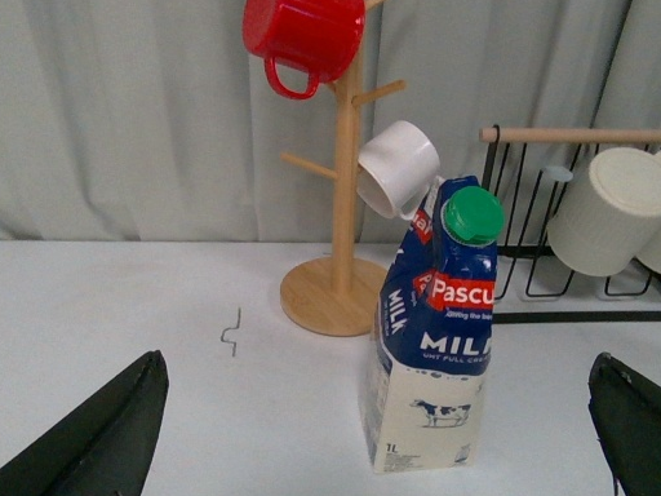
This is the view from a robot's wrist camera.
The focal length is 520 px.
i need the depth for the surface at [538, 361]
roughly 472 mm

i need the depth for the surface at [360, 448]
roughly 386 mm

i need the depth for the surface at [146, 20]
roughly 457 mm

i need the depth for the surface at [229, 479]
roughly 360 mm

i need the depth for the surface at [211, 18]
roughly 466 mm

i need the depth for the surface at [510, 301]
roughly 543 mm

